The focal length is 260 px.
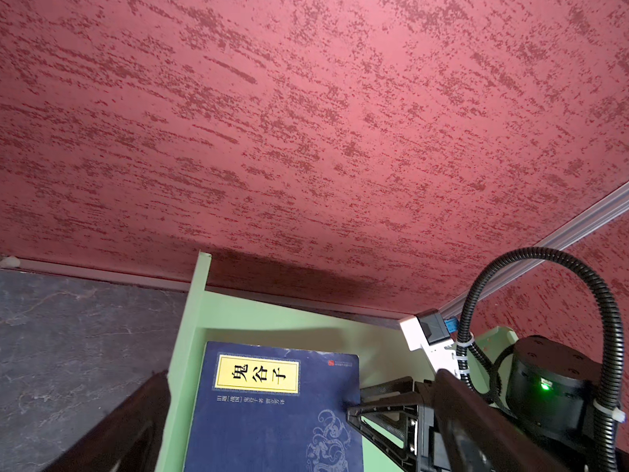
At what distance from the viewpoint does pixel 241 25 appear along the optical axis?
0.293 m

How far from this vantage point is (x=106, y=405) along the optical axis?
0.427m

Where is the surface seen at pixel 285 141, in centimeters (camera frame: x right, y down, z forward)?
(-4.6, -13.5, 40.2)

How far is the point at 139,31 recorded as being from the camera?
0.284 meters

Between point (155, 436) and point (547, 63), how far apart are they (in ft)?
1.800

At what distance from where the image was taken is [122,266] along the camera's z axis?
1.881 feet

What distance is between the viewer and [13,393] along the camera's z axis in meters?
0.385

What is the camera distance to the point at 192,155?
0.399 metres

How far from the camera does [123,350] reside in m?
0.483

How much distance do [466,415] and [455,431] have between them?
1.2 cm

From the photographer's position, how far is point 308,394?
11.86 inches

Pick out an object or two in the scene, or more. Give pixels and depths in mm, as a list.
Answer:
- yellow title label [257,373]: 291 mm

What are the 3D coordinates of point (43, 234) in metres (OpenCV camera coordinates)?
(-0.513, -0.003, 0.475)

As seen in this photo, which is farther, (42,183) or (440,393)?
(42,183)

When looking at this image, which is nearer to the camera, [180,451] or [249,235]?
[180,451]

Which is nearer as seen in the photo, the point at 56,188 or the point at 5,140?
the point at 5,140

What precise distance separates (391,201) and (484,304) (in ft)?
1.839

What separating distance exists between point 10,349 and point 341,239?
0.612m
